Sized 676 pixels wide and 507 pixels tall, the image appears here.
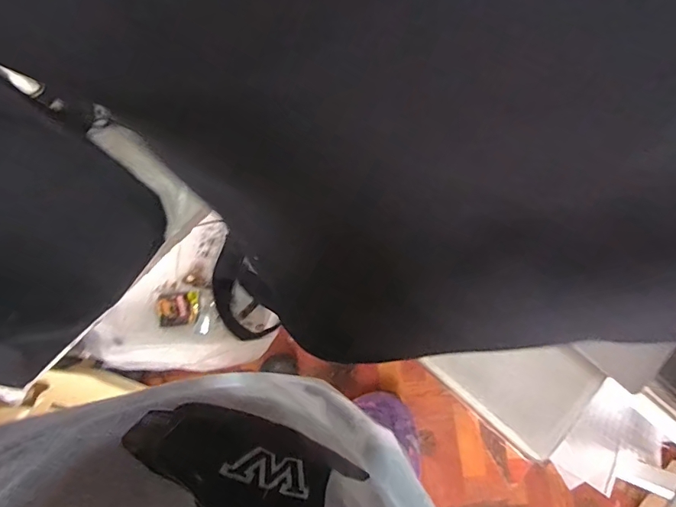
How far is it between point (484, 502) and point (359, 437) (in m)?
1.21

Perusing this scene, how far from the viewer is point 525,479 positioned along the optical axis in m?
1.42

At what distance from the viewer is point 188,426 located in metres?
0.31

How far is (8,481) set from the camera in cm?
21.4

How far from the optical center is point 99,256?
2.370 ft

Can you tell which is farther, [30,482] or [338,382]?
[338,382]

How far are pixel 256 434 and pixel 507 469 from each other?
134.1 centimetres

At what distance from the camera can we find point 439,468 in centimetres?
143.7

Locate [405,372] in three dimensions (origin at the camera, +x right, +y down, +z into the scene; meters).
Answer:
(0.212, 0.383, 1.450)

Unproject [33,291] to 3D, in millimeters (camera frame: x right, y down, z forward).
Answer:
(-485, 60, 690)

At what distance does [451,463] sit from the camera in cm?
142.9

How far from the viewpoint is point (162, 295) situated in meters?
1.09

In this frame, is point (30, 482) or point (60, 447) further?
point (60, 447)

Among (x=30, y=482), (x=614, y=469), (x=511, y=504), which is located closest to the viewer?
(x=30, y=482)

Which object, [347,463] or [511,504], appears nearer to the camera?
[347,463]

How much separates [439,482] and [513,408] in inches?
40.23

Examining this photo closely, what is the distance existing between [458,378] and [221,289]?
0.32 meters

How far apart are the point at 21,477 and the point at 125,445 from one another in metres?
0.05

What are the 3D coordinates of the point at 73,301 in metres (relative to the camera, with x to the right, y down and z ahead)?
(-0.434, 0.078, 0.713)

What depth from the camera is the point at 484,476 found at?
54.97 inches

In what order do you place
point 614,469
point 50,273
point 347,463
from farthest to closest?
1. point 614,469
2. point 50,273
3. point 347,463

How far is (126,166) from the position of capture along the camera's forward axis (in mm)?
712

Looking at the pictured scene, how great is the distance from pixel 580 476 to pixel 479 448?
400 mm
